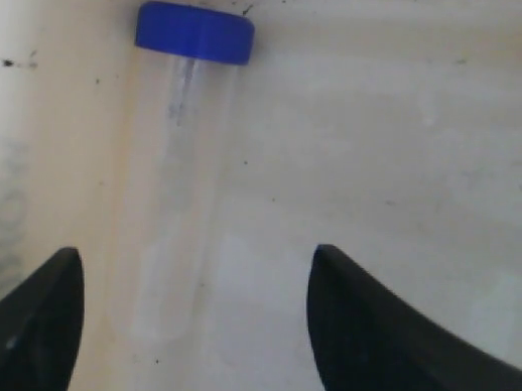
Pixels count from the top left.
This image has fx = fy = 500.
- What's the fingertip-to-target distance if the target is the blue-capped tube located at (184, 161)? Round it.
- 5 cm.
